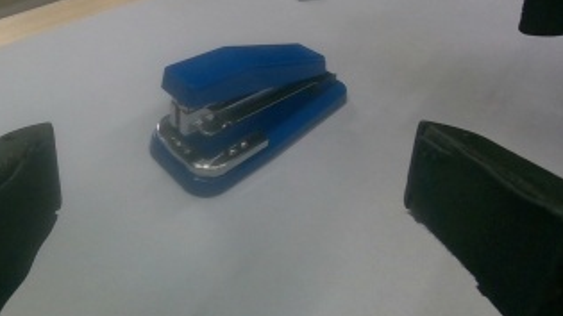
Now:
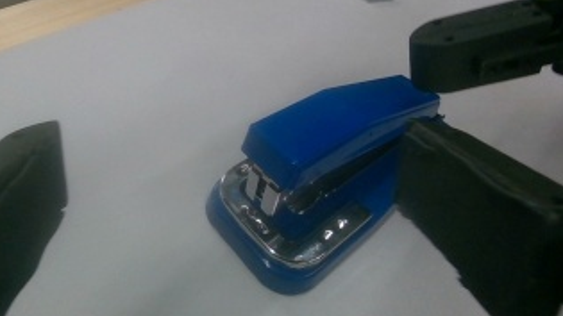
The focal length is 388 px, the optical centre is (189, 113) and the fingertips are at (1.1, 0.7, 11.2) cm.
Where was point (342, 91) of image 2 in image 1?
[238, 48]
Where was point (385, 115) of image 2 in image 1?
[270, 62]
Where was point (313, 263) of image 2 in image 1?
[220, 170]
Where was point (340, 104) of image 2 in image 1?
[234, 55]
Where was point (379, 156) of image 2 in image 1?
[277, 100]
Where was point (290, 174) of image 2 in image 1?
[189, 94]
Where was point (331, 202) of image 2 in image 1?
[236, 129]
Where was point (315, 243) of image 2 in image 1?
[220, 156]
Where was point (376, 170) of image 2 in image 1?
[275, 110]
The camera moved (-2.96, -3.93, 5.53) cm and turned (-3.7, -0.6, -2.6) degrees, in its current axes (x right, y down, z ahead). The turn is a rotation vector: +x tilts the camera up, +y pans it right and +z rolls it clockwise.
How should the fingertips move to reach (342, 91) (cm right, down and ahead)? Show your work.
Match in image 1: (238, 48)
Lens distortion: small
Corrected for the turn = (238, 48) rotated by (3.7, 0.6, 2.6) degrees = (246, 24)
Shift in x = 246 - 342 = -96 px
Pixels from centre = 246 - 189 = 57 px
Depth = (focal length * move right - pixels from centre * move ahead) / shift = (388 * (-2.96) - 57 * 5.53) / (-96) = (-1148.48 - 315.21) / (-96) = -1463.69 / (-96) = 15.2 cm
Right of the camera = (x - centre x) * depth / focal length = (342 - 189) * 15.2 / 388 = 6.0 cm
Down from the camera = (y - centre y) * depth / focal length = (91 - 113) * 15.2 / 388 = -0.9 cm
From the fingertips = (right, down, depth) - fingertips = (6.0, -0.9, 15.2) - (1.1, 0.7, 11.2) = (4.9, -1.6, 4.0) cm
If I closed now, would that point be between the fingertips? no
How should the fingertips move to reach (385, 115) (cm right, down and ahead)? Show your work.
Match in image 1: (270, 62)
Lens distortion: small
Corrected for the turn = (270, 62) rotated by (3.7, 0.6, 2.6) degrees = (278, 40)
Shift in x = 278 - 385 = -107 px
Pixels from centre = 278 - 189 = 89 px
Depth = (focal length * move right - pixels from centre * move ahead) / shift = (388 * (-2.96) - 89 * 5.53) / (-107) = (-1148.48 - 492.17) / (-107) = -1640.65 / (-107) = 15.3 cm
Right of the camera = (x - centre x) * depth / focal length = (385 - 189) * 15.3 / 388 = 7.7 cm
Down from the camera = (y - centre y) * depth / focal length = (115 - 113) * 15.3 / 388 = 0.1 cm
From the fingertips = (right, down, depth) - fingertips = (7.7, 0.1, 15.3) - (1.1, 0.7, 11.2) = (6.6, -0.6, 4.1) cm
If I closed now, would that point be between the fingertips? no
